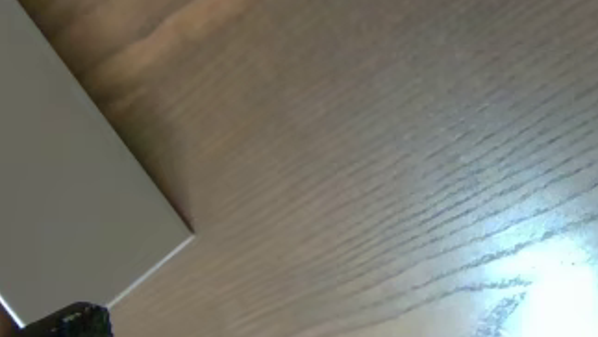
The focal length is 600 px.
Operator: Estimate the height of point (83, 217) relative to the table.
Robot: 0.050 meters
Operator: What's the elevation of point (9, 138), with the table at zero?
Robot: 0.057 meters
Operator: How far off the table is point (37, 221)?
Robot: 0.071 meters
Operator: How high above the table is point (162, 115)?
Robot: 0.000 meters
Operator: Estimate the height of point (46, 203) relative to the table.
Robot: 0.062 meters
